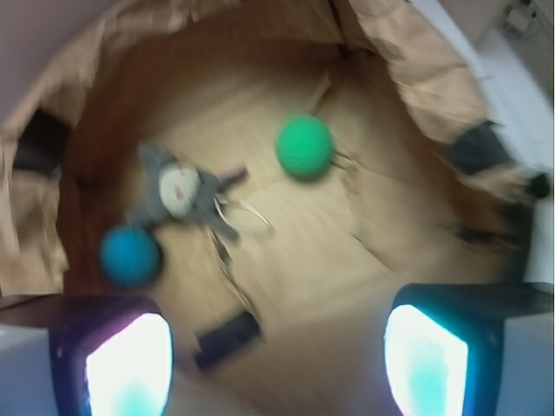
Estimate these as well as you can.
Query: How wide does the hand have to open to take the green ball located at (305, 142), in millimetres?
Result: 39 mm or so.
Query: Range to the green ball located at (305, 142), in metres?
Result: It's 0.190 m away.
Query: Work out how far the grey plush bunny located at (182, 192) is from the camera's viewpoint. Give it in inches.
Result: Looks like 7.4 in.
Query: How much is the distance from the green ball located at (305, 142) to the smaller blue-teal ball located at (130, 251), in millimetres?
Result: About 140 mm apart.
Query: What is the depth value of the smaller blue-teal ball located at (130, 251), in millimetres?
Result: The camera is 194 mm from the smaller blue-teal ball located at (130, 251).
